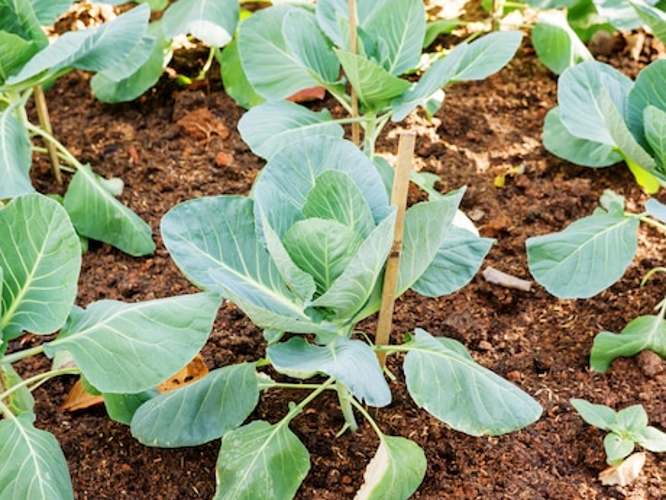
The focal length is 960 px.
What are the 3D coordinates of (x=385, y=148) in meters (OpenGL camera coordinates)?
(0.18, 0.34, -3.23)

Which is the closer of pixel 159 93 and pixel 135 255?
pixel 135 255

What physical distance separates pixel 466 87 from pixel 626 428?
1647mm

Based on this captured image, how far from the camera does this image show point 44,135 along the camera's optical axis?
9.53 ft

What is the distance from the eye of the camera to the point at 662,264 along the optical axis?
9.18ft

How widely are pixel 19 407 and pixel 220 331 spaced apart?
586mm

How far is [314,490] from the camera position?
2.11m

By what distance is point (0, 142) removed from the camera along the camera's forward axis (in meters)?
2.66

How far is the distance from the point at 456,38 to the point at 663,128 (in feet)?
5.00

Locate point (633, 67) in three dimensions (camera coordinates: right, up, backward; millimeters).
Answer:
(1117, 678, -3534)

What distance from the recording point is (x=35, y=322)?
1909mm

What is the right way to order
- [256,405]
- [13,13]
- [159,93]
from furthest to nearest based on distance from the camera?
[159,93], [13,13], [256,405]

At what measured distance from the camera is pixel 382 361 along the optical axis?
2.18 meters

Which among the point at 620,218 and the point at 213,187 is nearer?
the point at 620,218

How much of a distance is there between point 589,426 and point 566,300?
489 mm

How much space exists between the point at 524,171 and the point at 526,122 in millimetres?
295

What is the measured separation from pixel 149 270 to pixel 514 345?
108 centimetres

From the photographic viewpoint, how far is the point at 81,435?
2269mm

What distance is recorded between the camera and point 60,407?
7.72 feet

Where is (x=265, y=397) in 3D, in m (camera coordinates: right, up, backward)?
(-0.16, -0.36, -2.34)

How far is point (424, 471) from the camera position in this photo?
2060 mm

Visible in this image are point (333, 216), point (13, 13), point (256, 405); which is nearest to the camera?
point (333, 216)

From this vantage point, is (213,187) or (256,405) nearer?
(256,405)
